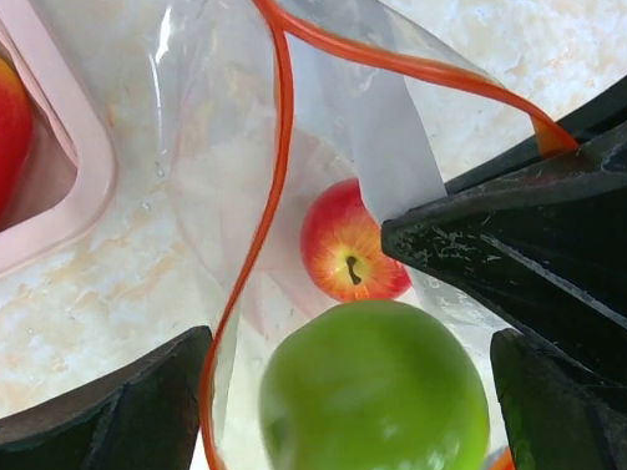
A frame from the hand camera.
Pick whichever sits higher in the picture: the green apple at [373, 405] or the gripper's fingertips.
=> the gripper's fingertips
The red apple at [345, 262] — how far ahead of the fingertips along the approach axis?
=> 11.3 cm
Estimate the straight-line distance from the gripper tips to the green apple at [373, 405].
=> 2.6 cm
